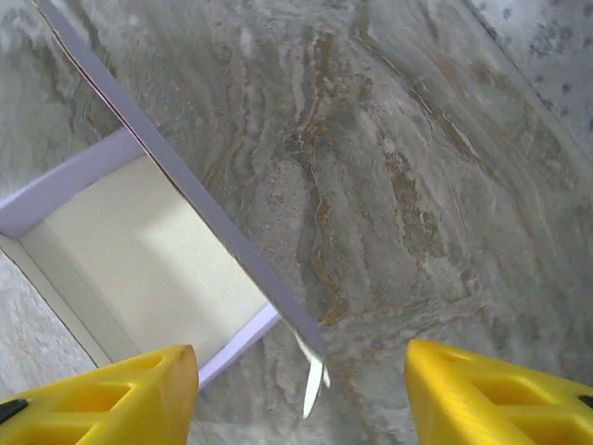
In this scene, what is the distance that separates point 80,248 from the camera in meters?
0.314

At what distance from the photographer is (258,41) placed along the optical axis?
38.4cm

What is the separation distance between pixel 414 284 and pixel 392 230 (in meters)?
0.059

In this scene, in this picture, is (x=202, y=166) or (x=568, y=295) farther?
(x=568, y=295)

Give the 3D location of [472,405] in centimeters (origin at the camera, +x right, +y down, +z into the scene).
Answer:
(3.0, 3.1, 6.1)

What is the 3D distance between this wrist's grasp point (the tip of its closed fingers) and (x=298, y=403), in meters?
0.263

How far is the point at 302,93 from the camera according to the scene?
0.382 meters

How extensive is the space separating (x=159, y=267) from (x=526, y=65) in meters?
0.490

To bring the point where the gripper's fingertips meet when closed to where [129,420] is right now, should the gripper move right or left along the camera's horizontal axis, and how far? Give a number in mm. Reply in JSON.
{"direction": "left", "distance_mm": 29}

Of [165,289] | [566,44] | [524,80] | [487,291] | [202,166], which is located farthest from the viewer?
[524,80]

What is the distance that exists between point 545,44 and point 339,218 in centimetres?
32.8

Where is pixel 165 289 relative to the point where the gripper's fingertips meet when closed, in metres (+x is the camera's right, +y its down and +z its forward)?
(-0.119, 0.024, 0.228)

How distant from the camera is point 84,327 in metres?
0.303

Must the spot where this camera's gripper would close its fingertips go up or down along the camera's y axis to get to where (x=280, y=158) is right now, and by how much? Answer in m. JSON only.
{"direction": "up", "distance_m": 0.101}

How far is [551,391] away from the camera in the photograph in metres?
0.064

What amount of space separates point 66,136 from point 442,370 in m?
0.370

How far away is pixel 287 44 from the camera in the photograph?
0.390 metres

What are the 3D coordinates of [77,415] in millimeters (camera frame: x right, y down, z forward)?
(-37, 32, 60)

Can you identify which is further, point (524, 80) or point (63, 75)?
point (524, 80)

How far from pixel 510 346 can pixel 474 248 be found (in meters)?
0.106

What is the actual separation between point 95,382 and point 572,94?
546 mm

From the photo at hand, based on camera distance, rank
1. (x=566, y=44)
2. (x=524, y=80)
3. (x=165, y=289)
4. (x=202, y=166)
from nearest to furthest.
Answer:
(x=165, y=289)
(x=202, y=166)
(x=566, y=44)
(x=524, y=80)

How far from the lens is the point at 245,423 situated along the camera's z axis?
0.313 metres

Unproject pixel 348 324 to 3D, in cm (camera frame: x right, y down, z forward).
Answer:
(4.9, 9.7, 34.6)

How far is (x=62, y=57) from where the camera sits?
1.125 feet

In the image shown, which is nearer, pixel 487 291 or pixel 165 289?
pixel 165 289

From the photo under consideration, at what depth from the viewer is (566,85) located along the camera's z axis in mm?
428
